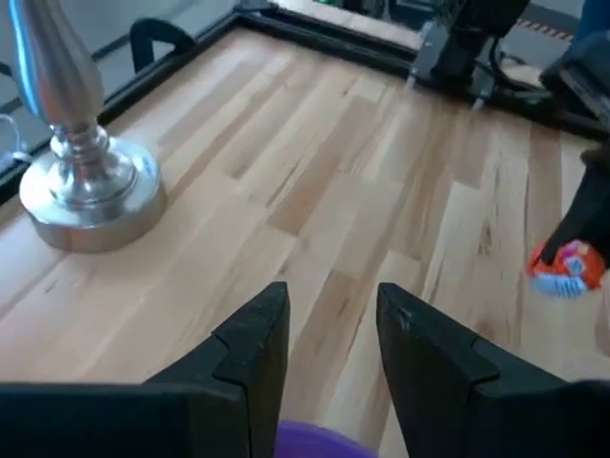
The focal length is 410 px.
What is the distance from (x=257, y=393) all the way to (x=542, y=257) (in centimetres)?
22.8

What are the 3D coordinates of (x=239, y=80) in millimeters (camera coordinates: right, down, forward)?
(-96, -215, 598)

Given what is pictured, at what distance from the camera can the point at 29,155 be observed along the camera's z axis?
421 mm

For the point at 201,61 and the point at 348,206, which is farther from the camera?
the point at 201,61

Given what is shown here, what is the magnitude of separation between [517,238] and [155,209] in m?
0.388

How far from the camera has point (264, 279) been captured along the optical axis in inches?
15.12

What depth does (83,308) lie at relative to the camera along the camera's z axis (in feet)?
1.124

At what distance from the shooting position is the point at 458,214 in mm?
473

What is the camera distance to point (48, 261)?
1.205 ft

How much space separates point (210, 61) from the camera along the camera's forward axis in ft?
2.041

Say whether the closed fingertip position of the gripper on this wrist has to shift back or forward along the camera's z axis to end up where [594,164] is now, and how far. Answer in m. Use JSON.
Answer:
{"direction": "forward", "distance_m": 0.138}

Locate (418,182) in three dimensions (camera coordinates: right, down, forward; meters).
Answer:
(0.137, -0.056, 0.499)

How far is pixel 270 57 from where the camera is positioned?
652 millimetres

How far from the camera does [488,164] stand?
0.539 meters

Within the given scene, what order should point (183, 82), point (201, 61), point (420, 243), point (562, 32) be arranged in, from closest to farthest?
point (420, 243) < point (183, 82) < point (201, 61) < point (562, 32)

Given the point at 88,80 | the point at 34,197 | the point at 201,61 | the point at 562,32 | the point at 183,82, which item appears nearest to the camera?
the point at 88,80

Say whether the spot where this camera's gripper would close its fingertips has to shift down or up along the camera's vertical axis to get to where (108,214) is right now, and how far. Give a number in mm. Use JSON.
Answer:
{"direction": "up", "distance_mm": 33}

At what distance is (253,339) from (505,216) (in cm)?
47.4

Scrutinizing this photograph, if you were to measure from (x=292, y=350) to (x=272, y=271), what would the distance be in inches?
3.16

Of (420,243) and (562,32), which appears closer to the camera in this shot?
(420,243)

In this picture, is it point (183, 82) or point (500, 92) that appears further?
point (500, 92)

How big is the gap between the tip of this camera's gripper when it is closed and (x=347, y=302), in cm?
27.5

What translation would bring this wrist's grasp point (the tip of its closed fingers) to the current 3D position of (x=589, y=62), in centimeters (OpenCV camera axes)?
(13.5, -10.4, 9.9)

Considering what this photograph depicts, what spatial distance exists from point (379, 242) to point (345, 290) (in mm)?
74

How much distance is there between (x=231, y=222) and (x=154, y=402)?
15.52 inches

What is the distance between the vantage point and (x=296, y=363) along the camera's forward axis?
0.335 meters

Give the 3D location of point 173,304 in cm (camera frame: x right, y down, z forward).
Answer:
(-11.5, 6.6, 35.6)
